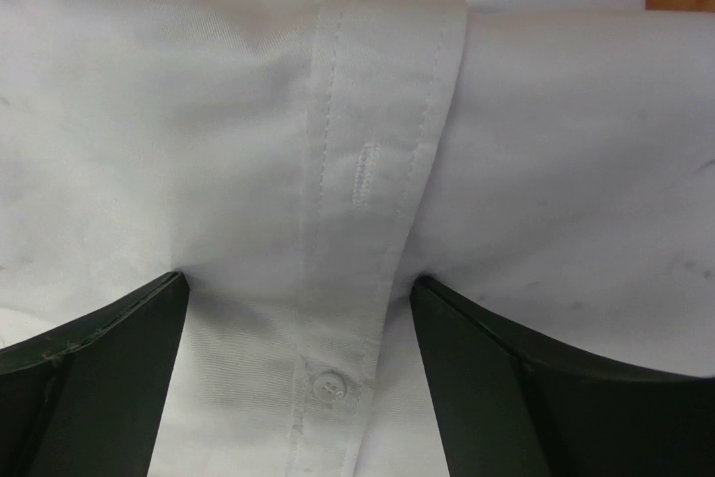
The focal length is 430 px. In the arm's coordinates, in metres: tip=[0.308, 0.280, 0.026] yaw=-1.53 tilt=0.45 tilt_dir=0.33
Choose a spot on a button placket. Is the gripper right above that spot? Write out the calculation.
Button placket: pixel (332, 383)
Where the gripper would land: (296, 286)
Offset right in the picture ≈ 0.014 m
Offset up in the picture ≈ -0.035 m
Picture right, in the arm's axes = (cos(yaw), sin(yaw)) = (cos(-1.53), sin(-1.53)) = (0.041, -0.999)
Picture up, in the arm's axes = (-sin(yaw), cos(yaw)) = (0.999, 0.041)
Move = offset right · picture right + offset up · picture up = 0.014 · (0.041, -0.999) + (-0.035) · (0.999, 0.041) = (-0.034, -0.015) m
Goal = tip + move = (0.308, 0.280) + (-0.034, -0.015) = (0.274, 0.265) m
Distance to move = √((-0.034)² + (-0.015)²) = 0.037 m
Lined up (within 0.02 m)? 0.037 ≥ 0.02, so no
